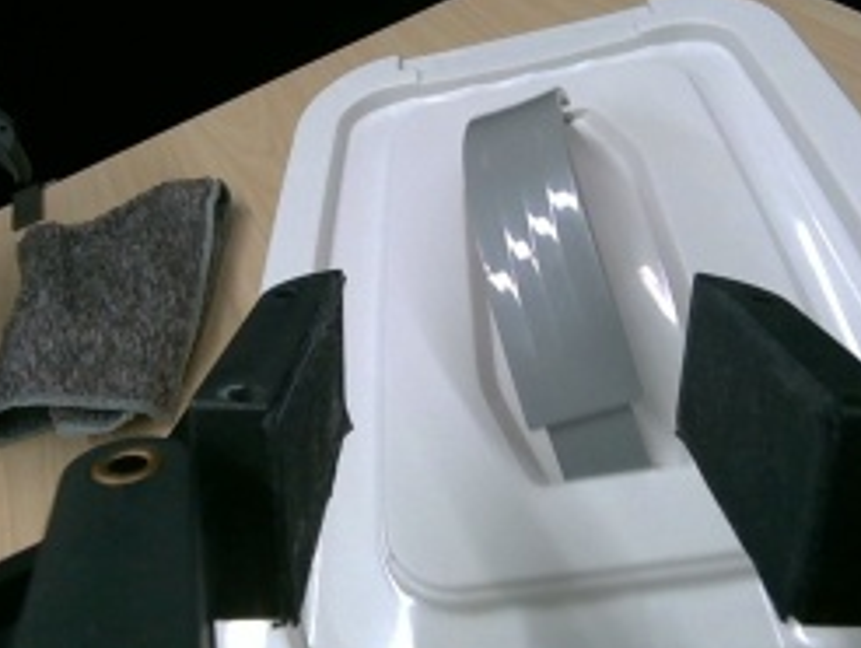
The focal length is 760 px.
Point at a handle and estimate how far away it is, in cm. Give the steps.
Pixel: (540, 288)
Edges: (492, 308), (607, 277)
Apparent size = √((607 - 492)² + (308 - 277)²) = 119 px
Actual size ≈ 2.6 cm
Depth = focal length × actual size / apparent size = 760 × 2.6 / 119 = 16.6 cm
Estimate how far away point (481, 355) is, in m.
0.182
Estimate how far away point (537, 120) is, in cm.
19.5
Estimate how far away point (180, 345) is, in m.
0.371
